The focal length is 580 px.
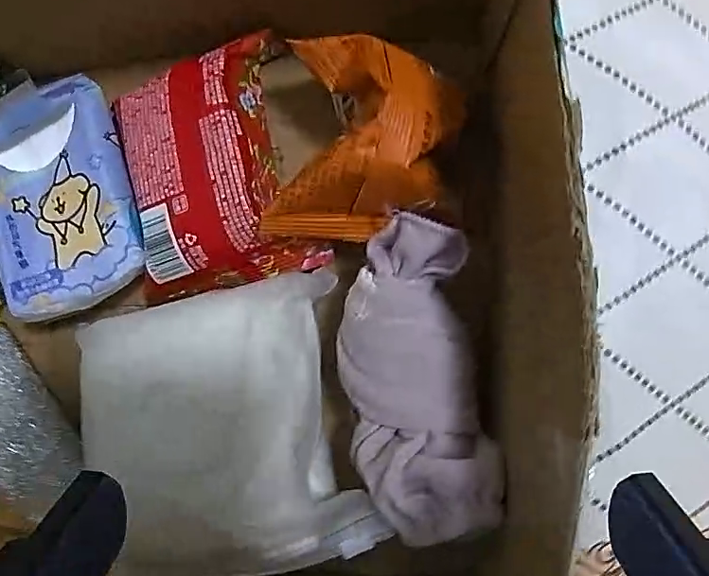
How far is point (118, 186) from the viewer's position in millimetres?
228

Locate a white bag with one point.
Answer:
(200, 414)

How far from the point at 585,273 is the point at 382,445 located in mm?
98

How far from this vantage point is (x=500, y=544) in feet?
0.61

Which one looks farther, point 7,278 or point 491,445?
point 7,278

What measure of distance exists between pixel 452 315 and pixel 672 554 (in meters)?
0.13

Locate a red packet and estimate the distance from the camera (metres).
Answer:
(200, 161), 0.210 metres

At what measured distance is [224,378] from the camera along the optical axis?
0.626 ft

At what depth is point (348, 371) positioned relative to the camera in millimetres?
204

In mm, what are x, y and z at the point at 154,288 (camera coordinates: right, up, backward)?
(-81, 0, -228)

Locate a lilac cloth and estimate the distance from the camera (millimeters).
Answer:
(417, 386), 195 millimeters

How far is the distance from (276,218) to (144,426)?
86mm

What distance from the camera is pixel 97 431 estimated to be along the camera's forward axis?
194 mm

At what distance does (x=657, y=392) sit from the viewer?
0.23 meters

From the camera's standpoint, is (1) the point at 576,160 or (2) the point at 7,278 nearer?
(1) the point at 576,160

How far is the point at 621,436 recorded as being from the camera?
234mm

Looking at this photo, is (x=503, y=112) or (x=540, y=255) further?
(x=503, y=112)

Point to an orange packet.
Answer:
(369,140)

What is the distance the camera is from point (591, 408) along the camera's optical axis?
0.424 feet

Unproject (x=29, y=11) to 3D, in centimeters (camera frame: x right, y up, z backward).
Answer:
(-13.4, 11.5, -19.4)

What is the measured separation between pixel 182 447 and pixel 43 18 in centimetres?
18.4

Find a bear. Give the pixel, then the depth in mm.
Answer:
(56, 197), 226 mm
